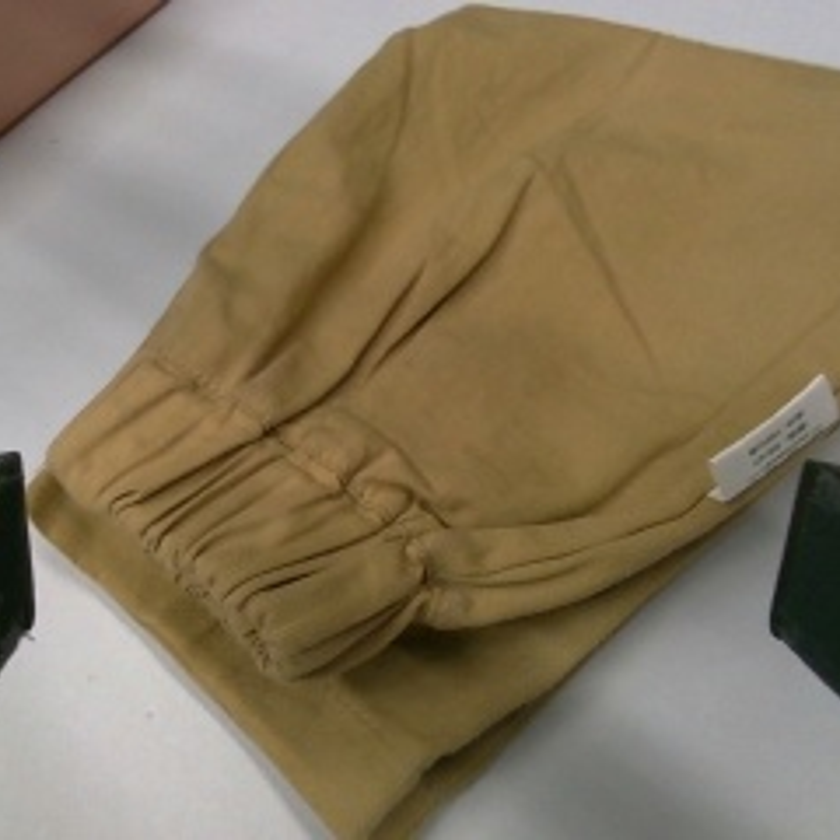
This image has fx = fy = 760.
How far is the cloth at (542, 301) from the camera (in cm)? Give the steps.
True size ≈ 21.7 cm
Edges: (175, 656), (789, 63)
Size in the image = sqrt((789 - 175)^2 + (656 - 63)^2) = 854 px
Depth = focal length * true size / size in the image = 760 * 21.7 / 854 = 19.3 cm
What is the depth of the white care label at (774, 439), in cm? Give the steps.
True size ≈ 2.6 cm
Edges: (714, 487), (830, 396)
Size in the image = sqrt((830 - 714)^2 + (487 - 396)^2) = 147 px
Depth = focal length * true size / size in the image = 760 * 2.6 / 147 = 13.4 cm
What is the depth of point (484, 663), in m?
0.153
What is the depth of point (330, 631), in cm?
13.8
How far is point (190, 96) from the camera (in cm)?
31.9
